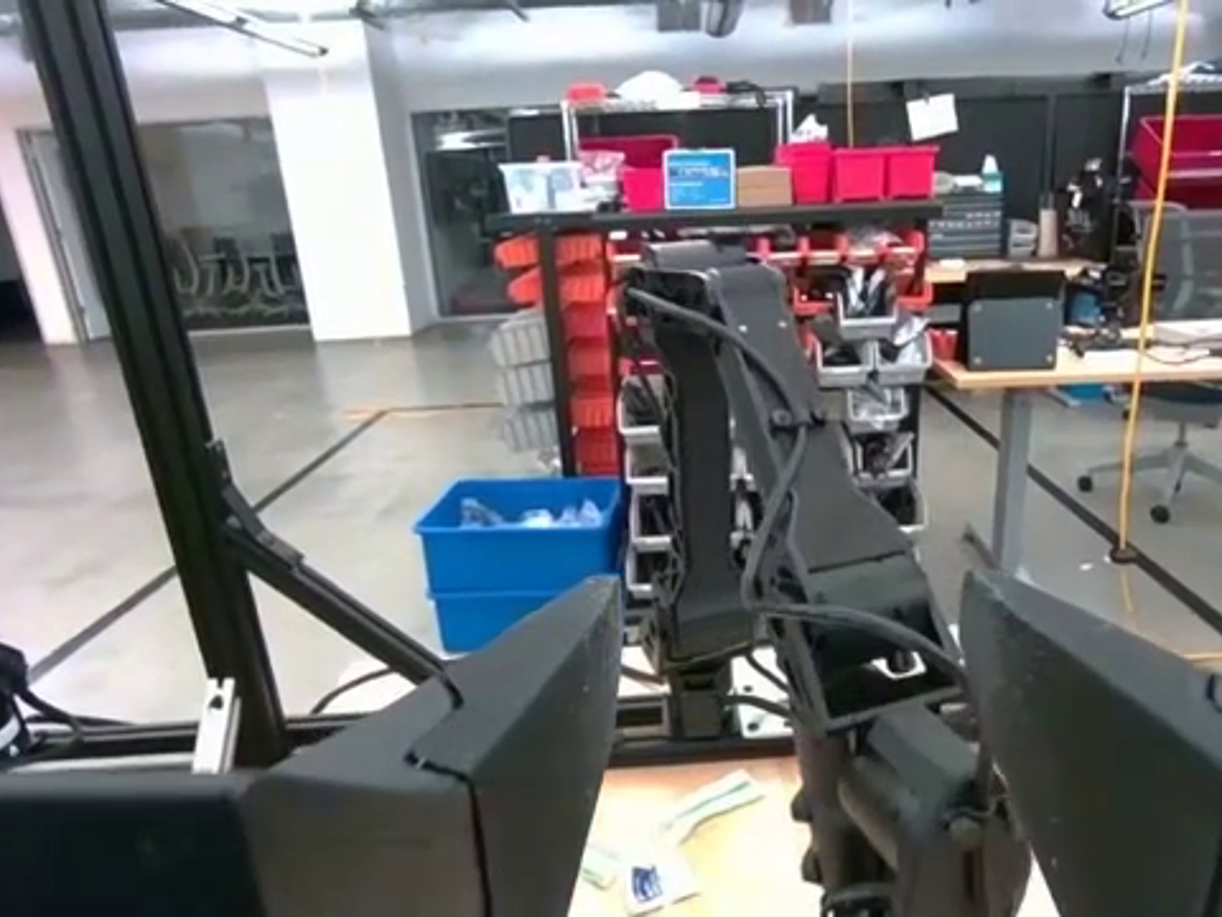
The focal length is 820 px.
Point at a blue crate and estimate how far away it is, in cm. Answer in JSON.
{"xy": [515, 556], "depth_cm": 235.8}
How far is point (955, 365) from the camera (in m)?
2.398
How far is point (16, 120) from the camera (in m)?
5.163
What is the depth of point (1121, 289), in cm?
282.7
